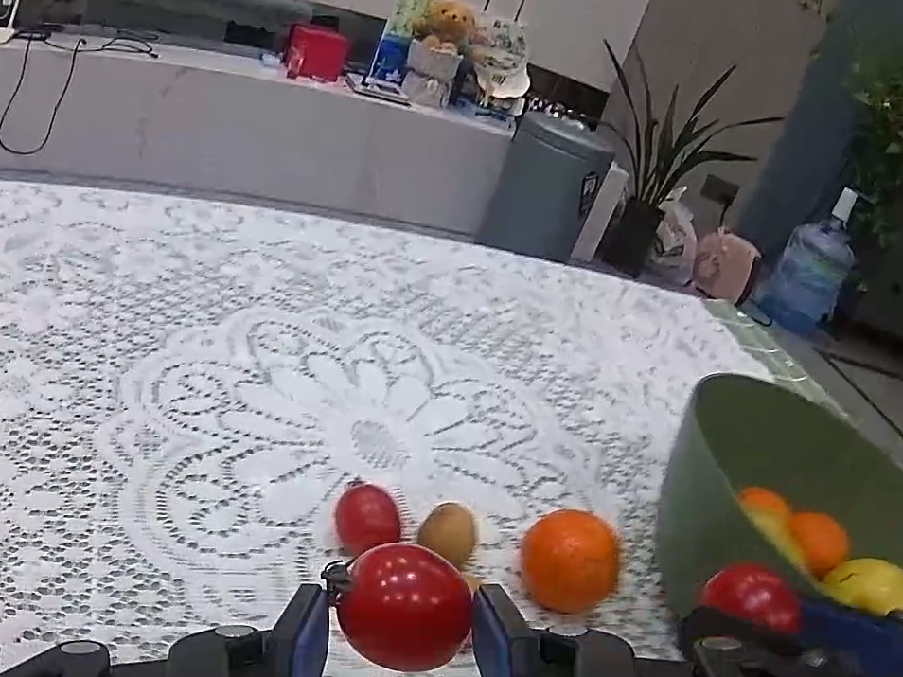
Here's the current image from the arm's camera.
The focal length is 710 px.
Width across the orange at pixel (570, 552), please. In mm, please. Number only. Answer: 41
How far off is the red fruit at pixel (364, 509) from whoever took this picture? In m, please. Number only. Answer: 0.272
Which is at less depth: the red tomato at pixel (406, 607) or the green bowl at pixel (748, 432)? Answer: red tomato
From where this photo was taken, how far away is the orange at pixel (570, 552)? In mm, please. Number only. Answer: 276
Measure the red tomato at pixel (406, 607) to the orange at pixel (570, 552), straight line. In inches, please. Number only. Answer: 5.8
